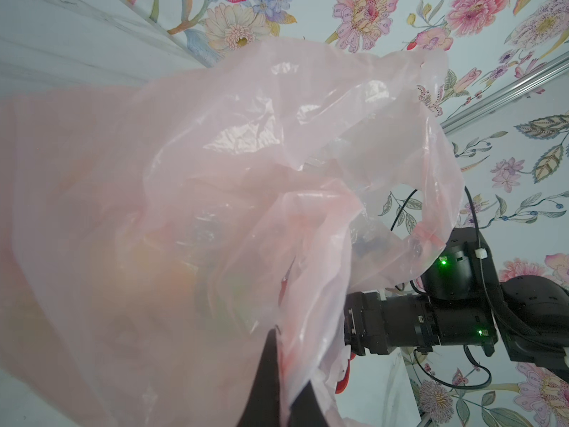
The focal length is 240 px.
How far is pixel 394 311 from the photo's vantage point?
0.292m

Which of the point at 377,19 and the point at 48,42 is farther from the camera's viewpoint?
the point at 377,19

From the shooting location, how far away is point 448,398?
2.172ft

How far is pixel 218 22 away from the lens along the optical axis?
0.470 metres

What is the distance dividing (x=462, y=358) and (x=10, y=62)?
1.017 meters

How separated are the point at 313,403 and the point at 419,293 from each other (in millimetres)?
280

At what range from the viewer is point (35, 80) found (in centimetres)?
24.9

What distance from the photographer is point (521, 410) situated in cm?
57.3

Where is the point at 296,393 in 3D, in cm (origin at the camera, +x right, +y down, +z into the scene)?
(0.3, 4.7, 6.8)

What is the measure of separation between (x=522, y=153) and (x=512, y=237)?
0.230 meters

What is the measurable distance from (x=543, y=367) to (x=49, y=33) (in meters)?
0.618

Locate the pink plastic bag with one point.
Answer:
(165, 185)

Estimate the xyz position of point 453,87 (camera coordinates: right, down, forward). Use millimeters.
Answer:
(498, -348, 699)

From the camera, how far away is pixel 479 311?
0.829 ft

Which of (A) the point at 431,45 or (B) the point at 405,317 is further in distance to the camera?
(A) the point at 431,45

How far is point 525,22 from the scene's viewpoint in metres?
0.565

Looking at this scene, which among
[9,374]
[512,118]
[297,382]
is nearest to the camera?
[297,382]

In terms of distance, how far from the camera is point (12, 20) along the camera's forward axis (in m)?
0.255
